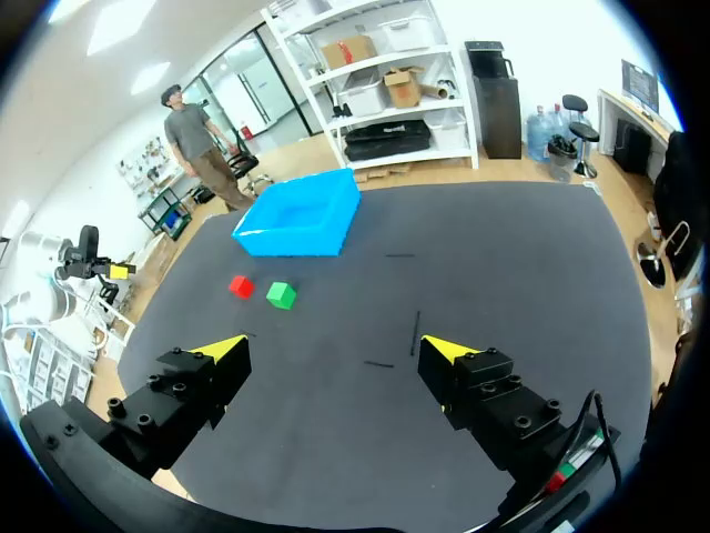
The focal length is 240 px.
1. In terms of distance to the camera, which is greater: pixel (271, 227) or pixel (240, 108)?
pixel (240, 108)
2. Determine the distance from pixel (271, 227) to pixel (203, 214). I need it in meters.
3.22 m
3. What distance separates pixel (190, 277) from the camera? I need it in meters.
0.56 m
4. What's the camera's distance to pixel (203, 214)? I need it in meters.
3.05 m
